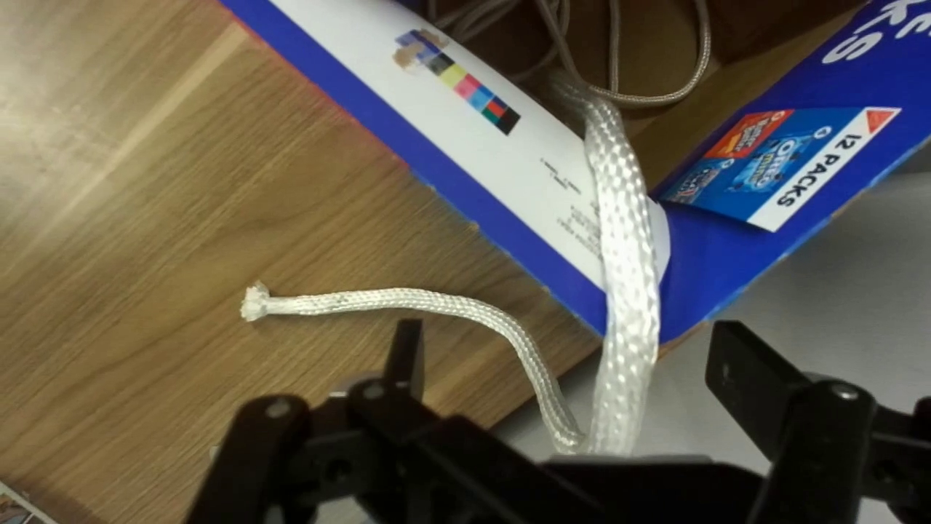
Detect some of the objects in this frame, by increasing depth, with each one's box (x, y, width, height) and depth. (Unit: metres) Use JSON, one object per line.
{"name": "white braided rope", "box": [241, 0, 470, 455], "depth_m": 0.137}
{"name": "blue cardboard box", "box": [220, 0, 711, 343], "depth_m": 0.157}

